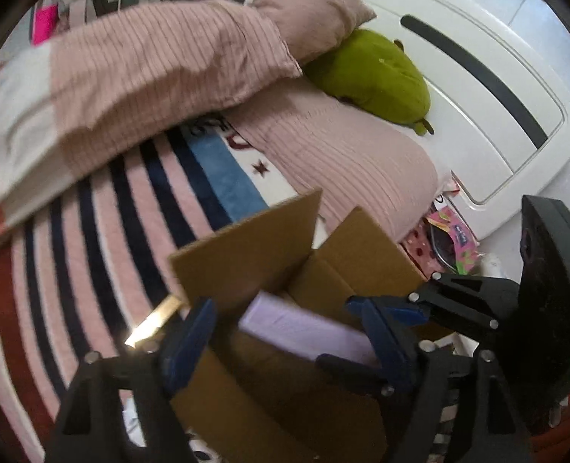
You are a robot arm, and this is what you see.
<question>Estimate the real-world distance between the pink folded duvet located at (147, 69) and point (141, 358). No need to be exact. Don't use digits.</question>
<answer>Thirty-nine centimetres</answer>
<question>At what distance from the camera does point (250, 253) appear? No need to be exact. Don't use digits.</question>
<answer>Seventeen centimetres</answer>
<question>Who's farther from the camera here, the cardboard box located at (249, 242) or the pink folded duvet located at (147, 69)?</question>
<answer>The pink folded duvet</answer>
